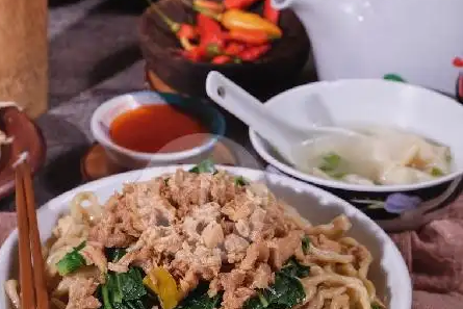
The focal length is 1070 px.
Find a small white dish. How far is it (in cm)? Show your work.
Position in the image: (161, 156)
Edges: (91, 129), (224, 128)
Apparent span = sqrt((224 - 91)**2 + (129 - 128)**2) = 133 px
True span ~ 8.1 cm
Depth = focal length * true span / apparent span = 1070 * 8.1 / 133 = 65.2 cm
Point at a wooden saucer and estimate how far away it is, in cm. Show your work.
Position in the image: (105, 166)
Edges: (80, 164), (232, 154)
Apparent span = sqrt((232 - 80)**2 + (164 - 154)**2) = 152 px
True span ~ 9.0 cm
Depth = focal length * true span / apparent span = 1070 * 9.0 / 152 = 63.4 cm
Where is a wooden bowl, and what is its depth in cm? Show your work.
Position in the image: (243, 74)
Edges: (139, 39), (304, 63)
Apparent span = sqrt((304 - 139)**2 + (63 - 39)**2) = 167 px
True span ~ 10.6 cm
Depth = focal length * true span / apparent span = 1070 * 10.6 / 167 = 67.9 cm
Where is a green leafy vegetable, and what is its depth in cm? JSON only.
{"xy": [130, 305], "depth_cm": 45.6}
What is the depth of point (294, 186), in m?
0.54
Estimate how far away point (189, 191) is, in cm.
47.8
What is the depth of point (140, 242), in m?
0.46
